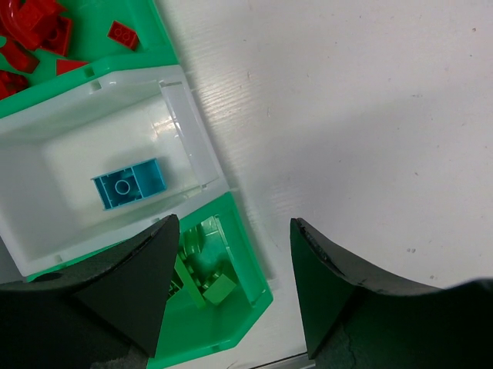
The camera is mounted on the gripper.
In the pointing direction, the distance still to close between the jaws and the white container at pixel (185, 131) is 12 cm.
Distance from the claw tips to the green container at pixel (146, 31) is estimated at 19 cm.
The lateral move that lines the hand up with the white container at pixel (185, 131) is 5 cm to the left.
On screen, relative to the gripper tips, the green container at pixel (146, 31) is higher.
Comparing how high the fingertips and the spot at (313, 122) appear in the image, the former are lower.
